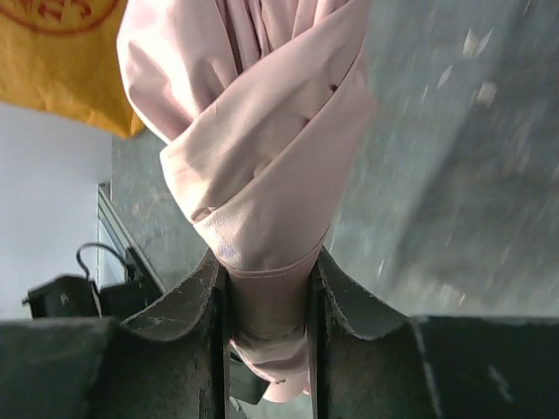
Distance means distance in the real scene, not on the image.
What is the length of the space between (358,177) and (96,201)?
705mm

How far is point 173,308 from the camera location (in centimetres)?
8.3

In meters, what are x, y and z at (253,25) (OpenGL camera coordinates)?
(-0.006, 0.039, -0.081)

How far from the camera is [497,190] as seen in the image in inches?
7.03

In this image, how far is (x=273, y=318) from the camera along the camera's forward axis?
0.11 metres

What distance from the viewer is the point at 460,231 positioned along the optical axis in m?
0.20

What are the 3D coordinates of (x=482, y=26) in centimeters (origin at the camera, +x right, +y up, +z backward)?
(9.3, 8.4, -17.5)

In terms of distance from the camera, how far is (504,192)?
0.577 feet

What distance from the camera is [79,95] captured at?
48.5 cm

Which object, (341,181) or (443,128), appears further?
(443,128)

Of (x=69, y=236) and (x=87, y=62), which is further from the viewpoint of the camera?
(x=69, y=236)

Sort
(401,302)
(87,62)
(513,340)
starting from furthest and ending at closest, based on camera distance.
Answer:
(87,62) > (401,302) > (513,340)

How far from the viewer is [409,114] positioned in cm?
20.9

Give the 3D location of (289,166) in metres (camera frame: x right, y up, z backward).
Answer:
(0.002, 0.009, -0.084)

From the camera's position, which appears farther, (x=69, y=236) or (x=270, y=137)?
(x=69, y=236)

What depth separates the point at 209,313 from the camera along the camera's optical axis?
0.267ft

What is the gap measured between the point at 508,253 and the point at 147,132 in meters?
0.48

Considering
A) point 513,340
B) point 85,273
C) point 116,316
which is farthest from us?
point 85,273

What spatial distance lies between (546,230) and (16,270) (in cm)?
88.8

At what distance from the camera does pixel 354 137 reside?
3.52 inches

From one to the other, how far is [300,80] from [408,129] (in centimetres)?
15.0

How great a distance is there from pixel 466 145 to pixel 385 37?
0.256 feet
